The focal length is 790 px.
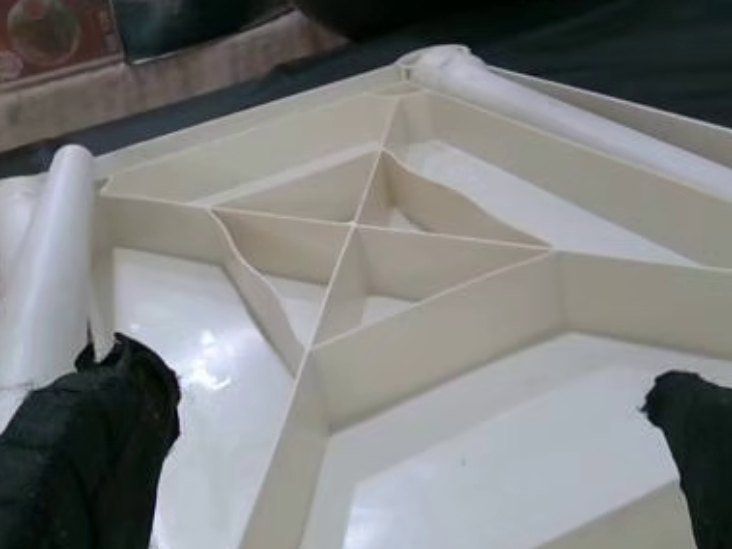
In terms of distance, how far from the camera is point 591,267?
265 millimetres

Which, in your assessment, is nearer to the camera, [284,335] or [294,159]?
[284,335]

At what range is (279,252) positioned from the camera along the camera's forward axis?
357 mm

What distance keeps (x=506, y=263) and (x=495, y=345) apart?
3.4cm

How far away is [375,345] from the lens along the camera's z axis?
10.21 inches

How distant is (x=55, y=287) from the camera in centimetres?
29.7

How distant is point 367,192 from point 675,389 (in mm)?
293

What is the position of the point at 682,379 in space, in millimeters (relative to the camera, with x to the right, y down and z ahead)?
(40, 13, 99)

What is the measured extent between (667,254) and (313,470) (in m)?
0.176

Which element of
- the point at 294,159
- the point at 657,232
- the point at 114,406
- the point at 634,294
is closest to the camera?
the point at 114,406

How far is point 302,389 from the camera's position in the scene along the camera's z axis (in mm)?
244

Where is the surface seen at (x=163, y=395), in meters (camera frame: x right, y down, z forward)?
(-0.026, 0.016, 0.100)

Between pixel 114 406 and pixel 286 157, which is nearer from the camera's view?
pixel 114 406

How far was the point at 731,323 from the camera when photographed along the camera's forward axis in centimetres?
24.0

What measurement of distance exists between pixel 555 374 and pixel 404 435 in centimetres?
5.5

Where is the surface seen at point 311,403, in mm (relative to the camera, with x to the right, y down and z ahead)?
(-17, 41, 247)

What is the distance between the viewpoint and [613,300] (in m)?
0.264

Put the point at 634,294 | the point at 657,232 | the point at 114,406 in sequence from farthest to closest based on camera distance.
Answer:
the point at 657,232, the point at 634,294, the point at 114,406

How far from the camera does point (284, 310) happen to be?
30.3cm

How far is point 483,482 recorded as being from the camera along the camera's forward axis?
0.222 m

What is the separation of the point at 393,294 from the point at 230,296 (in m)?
0.083

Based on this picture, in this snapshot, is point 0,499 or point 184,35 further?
point 184,35

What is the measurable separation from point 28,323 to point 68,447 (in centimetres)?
20.8
